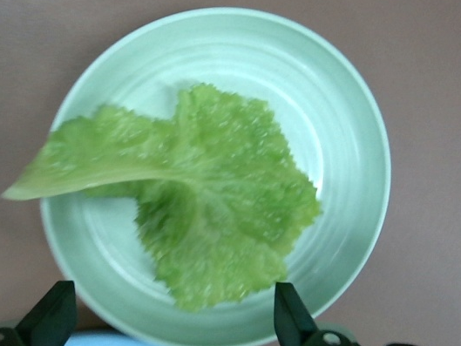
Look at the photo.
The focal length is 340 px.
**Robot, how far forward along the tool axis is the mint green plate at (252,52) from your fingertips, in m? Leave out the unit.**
0.034

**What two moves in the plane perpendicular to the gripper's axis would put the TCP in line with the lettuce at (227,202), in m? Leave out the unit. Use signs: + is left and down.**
(-0.028, -0.043)

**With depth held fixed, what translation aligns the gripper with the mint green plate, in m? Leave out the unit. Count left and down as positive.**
(-0.041, -0.127)

